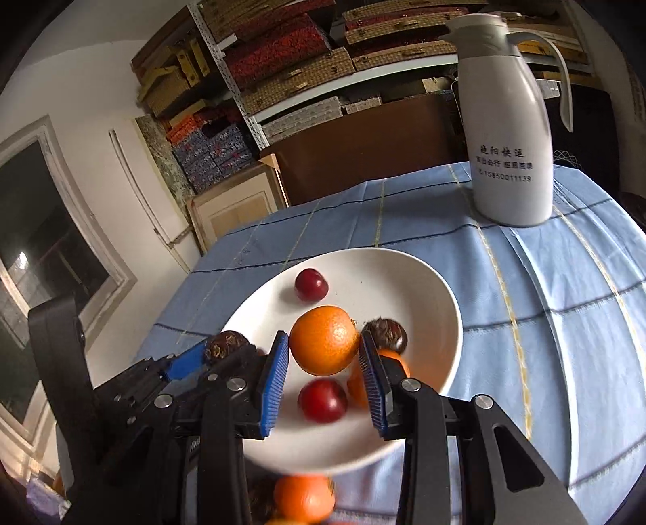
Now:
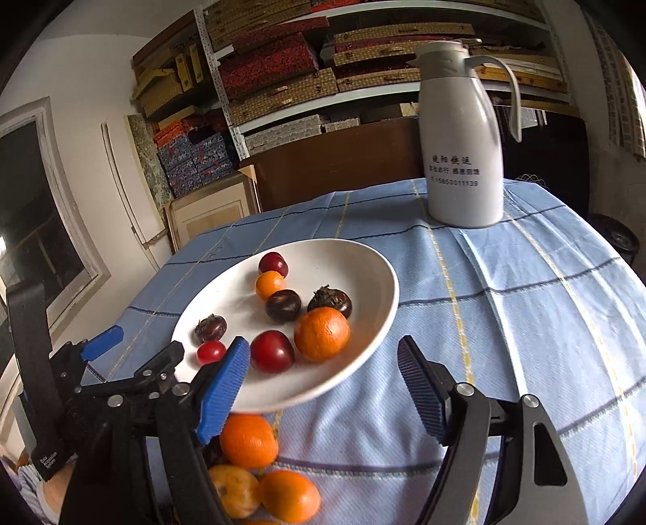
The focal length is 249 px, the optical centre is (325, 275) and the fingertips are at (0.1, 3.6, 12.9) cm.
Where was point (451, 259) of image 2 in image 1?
[507, 269]
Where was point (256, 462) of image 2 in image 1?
[313, 517]
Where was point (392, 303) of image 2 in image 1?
[457, 336]
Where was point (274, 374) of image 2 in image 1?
[327, 423]
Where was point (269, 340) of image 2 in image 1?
[320, 391]
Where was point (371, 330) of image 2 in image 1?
[437, 368]
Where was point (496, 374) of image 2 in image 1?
[553, 414]
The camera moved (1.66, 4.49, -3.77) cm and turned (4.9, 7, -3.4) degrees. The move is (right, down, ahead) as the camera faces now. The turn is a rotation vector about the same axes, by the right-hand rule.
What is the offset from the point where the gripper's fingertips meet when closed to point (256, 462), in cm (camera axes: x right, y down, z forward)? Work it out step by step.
In image 1: (313, 517)
Lens distortion: too large to triangulate
Depth by eye ≈ 12.6 cm
Right of the camera ≈ -4.5 cm
Down from the camera ≈ 12.4 cm
Offset = (right, down, depth) − fingertips = (-4.5, 12.4, 12.6) − (0.1, 3.6, 12.9) = (-4.6, 8.8, -0.3) cm
If I closed now, would that point be between the fingertips? no
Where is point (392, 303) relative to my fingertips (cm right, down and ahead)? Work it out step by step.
In image 1: (457, 336)
Lens distortion: too large to triangulate
Depth by eye ≈ 20.3 cm
Right of the camera ≈ 5.7 cm
Down from the camera ≈ 2.4 cm
Offset = (right, down, depth) − fingertips = (5.7, 2.4, 20.3) − (0.1, 3.6, 12.9) = (5.6, -1.2, 7.4) cm
If I closed now, would that point be between the fingertips? no
